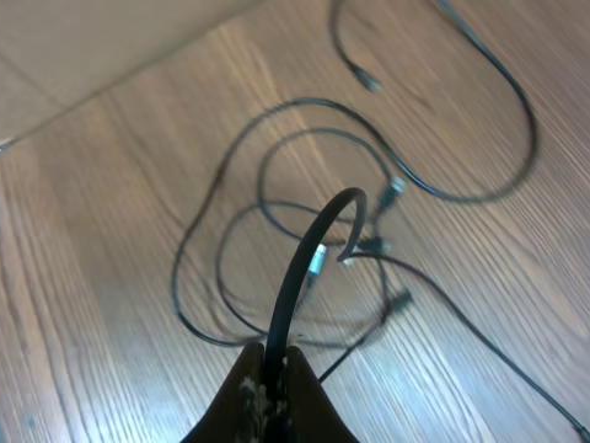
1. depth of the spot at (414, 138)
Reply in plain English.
Seen from the camera, the spot at (414, 138) lies at a depth of 415 mm.
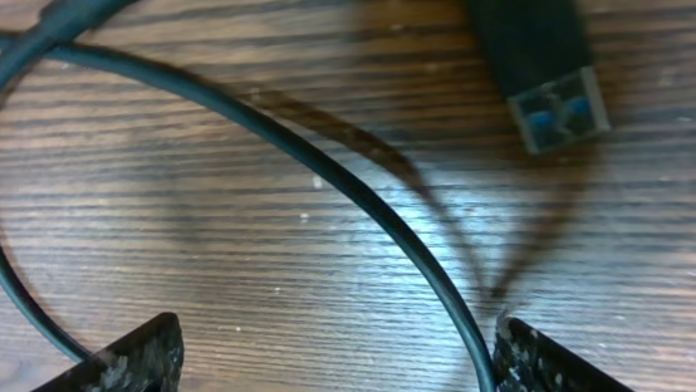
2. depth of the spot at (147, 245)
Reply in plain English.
Seen from the camera, the spot at (147, 245) lies at a depth of 113 mm.
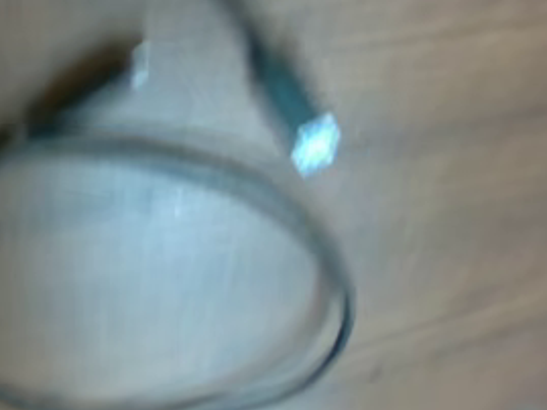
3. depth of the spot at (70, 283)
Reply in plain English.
Seen from the camera, the spot at (70, 283) lies at a depth of 227 mm.
